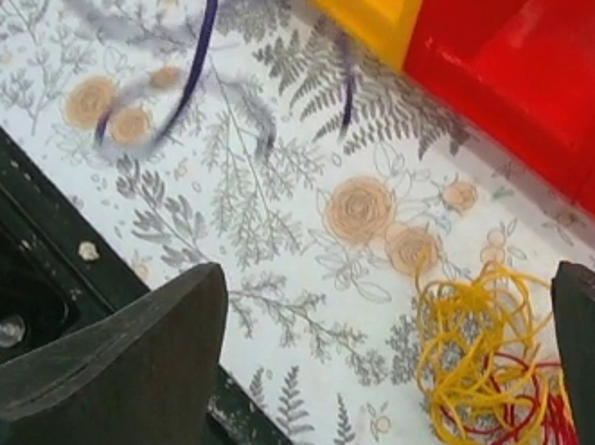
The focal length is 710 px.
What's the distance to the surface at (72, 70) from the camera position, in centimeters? It's 51.8 centimeters away.
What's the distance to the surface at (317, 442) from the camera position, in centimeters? It's 36.2 centimeters away.
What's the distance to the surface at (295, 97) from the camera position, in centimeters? It's 44.0 centimeters away.
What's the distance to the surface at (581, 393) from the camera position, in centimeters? It's 12.5 centimeters away.
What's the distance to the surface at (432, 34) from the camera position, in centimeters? It's 36.4 centimeters away.
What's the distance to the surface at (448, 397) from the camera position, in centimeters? It's 32.3 centimeters away.
